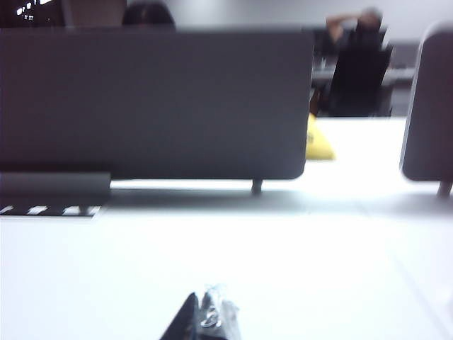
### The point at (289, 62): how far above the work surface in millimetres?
278

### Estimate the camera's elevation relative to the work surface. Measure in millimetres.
296

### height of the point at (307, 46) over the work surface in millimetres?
305

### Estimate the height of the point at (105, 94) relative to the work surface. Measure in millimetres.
225

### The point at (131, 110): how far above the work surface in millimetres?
194

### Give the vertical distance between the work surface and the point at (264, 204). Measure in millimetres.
0

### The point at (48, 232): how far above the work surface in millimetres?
0

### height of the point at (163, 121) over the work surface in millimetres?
172

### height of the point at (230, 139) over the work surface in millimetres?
135

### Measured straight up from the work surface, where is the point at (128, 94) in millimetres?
225

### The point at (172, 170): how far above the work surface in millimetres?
66

